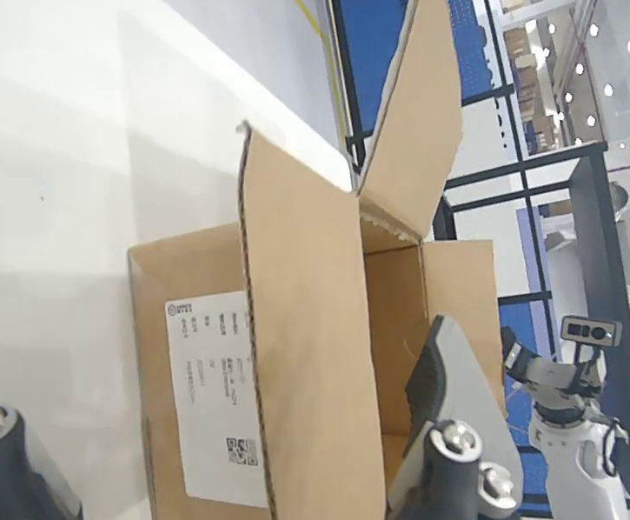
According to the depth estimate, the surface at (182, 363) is 24.2 cm from the camera.
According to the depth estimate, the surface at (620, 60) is 567.7 cm from the camera.
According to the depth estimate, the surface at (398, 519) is 7.1 cm from the camera.
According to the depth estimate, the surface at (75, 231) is 22.9 cm from the camera.
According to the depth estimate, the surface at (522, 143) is 318.4 cm from the camera.
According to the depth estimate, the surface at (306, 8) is 297.8 cm from the camera.
